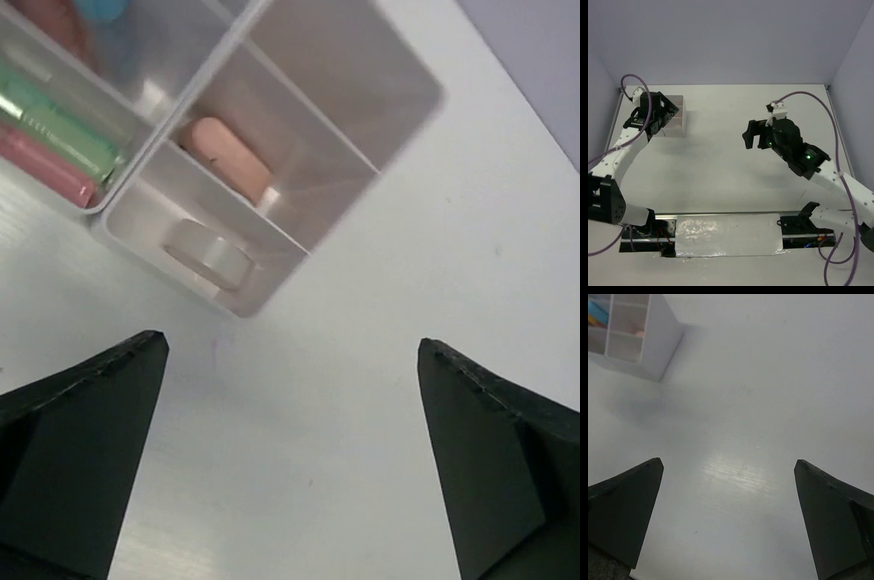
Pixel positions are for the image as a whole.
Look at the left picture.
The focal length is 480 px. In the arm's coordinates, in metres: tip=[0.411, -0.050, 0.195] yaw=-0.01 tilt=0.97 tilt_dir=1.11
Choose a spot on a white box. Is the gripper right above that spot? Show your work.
White box: pixel (344, 206)
Where the gripper would land: (149, 309)
Offset right in the image ≈ 0.075 m
Offset up in the image ≈ 0.059 m
Image right, in the arm's axes = (cos(yaw), sin(yaw)) = (cos(-0.01), sin(-0.01)) = (1.000, -0.010)
Image up, in the arm's axes = (-sin(yaw), cos(yaw)) = (0.010, 1.000)
Move = offset right × image right + offset up × image up = 0.075 × (1.000, -0.010) + 0.059 × (0.010, 1.000) = (0.076, 0.058) m
Target = tip + move = (0.411, -0.050) + (0.076, 0.058) = (0.487, 0.008) m
Distance to move = √(0.076² + 0.058²) = 0.096 m
Lined up (within 0.02 m)? 0.096 ≥ 0.02, so no
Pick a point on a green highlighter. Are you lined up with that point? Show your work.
Green highlighter: pixel (36, 115)
Where the gripper would land: (149, 309)
Offset right in the image ≈ -0.062 m
Offset up in the image ≈ 0.106 m
Image right, in the arm's axes = (cos(yaw), sin(yaw)) = (cos(-0.01), sin(-0.01)) = (1.000, -0.010)
Image up, in the arm's axes = (-sin(yaw), cos(yaw)) = (0.010, 1.000)
Move = offset right × image right + offset up × image up = -0.062 × (1.000, -0.010) + 0.106 × (0.010, 1.000) = (-0.061, 0.107) m
Target = tip + move = (0.411, -0.050) + (-0.061, 0.107) = (0.350, 0.057) m
Distance to move = √((-0.061)² + 0.107²) = 0.123 m
Lined up (within 0.02 m)? 0.123 ≥ 0.02, so no
